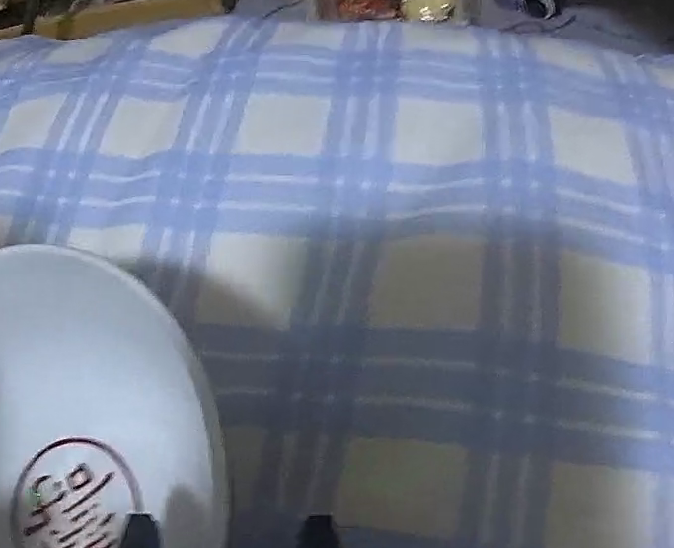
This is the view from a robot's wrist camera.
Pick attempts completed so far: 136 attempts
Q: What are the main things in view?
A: A white dish, a checked cloth, gripper tips and some background clutter
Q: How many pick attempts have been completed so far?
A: So far, 136 pick attempts have been completed.
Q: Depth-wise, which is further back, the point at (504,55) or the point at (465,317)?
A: The point at (504,55).
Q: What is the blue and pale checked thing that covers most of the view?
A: A checked cloth
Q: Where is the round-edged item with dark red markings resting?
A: The white dish is resting on the blue and white checked cloth.
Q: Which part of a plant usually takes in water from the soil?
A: The roots usually take in water from the soil.
